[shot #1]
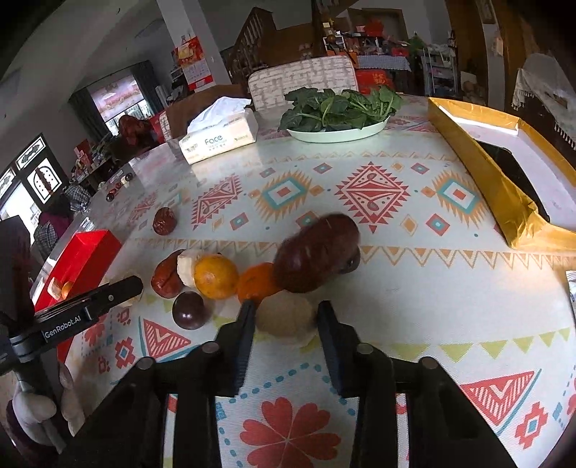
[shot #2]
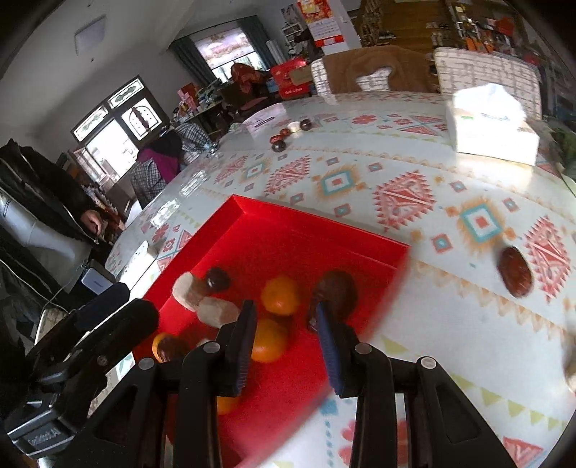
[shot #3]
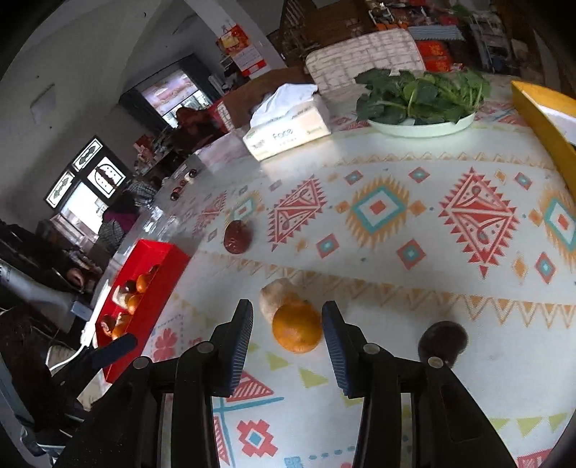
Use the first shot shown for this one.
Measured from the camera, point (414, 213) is 162 mm away.
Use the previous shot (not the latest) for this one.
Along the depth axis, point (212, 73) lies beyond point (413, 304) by 3738 mm.
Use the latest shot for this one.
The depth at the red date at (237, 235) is 229 mm.
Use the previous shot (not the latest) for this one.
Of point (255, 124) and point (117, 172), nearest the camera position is point (255, 124).
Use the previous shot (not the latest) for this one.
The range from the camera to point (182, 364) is 65 mm.
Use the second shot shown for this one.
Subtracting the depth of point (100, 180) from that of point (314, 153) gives -2867 mm.
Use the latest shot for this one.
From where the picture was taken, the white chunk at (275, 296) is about 145 mm away.
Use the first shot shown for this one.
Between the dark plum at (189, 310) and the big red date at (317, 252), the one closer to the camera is the big red date.
